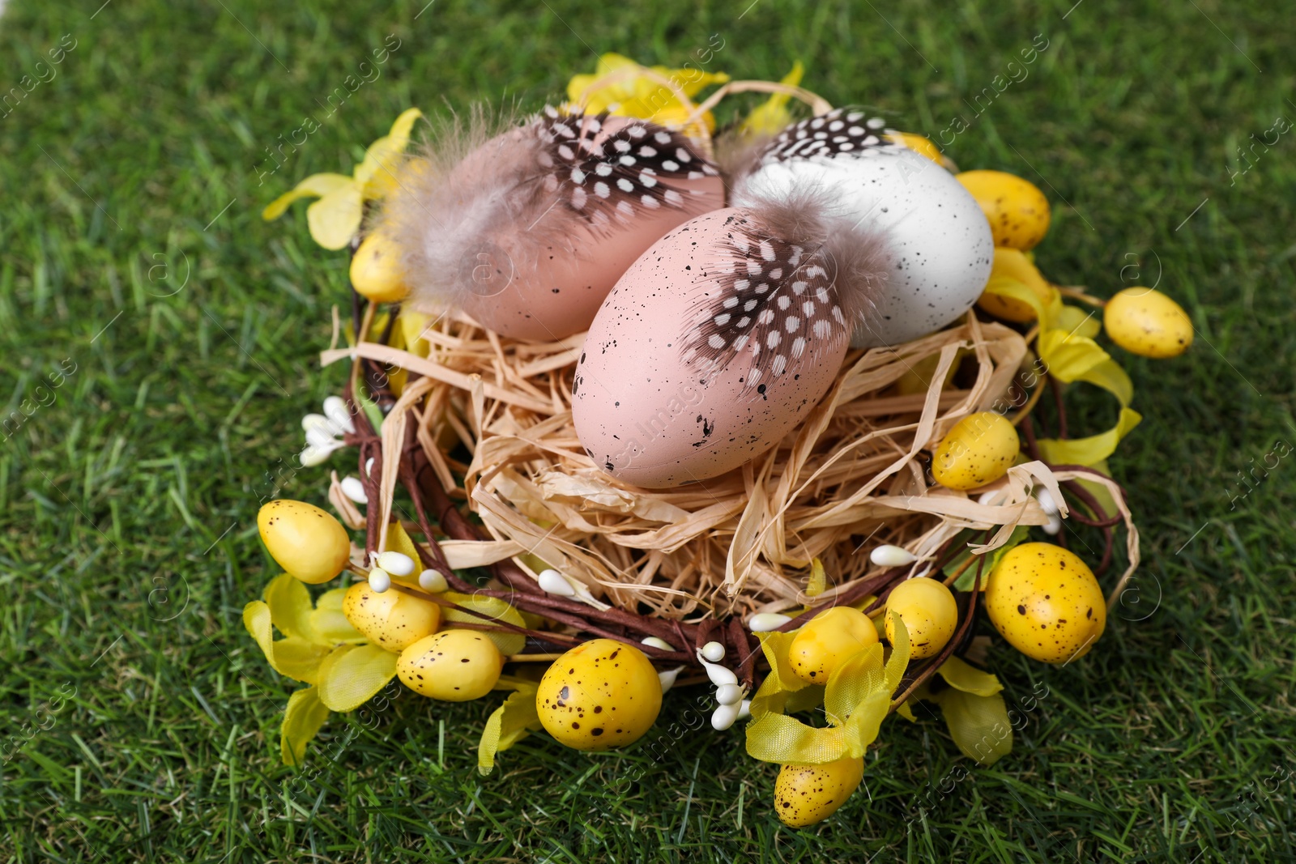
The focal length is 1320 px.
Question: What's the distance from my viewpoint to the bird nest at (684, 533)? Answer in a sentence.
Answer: The camera is 25.1 cm from the bird nest at (684, 533).

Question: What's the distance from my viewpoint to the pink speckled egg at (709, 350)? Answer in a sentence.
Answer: The camera is 23.2 cm from the pink speckled egg at (709, 350).

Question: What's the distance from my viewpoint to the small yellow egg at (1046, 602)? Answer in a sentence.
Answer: The camera is 23.7 cm from the small yellow egg at (1046, 602).

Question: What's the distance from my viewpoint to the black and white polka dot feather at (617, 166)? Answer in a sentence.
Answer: The camera is 25.0 cm from the black and white polka dot feather at (617, 166).

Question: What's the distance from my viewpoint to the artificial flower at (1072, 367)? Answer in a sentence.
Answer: The camera is 26.5 cm from the artificial flower at (1072, 367).

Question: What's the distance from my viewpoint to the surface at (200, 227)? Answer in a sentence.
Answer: The camera is 34.5 cm from the surface at (200, 227).

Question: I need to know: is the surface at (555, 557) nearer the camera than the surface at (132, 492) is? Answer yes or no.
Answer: Yes

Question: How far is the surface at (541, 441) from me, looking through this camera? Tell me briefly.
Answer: Looks like 26.2 cm.

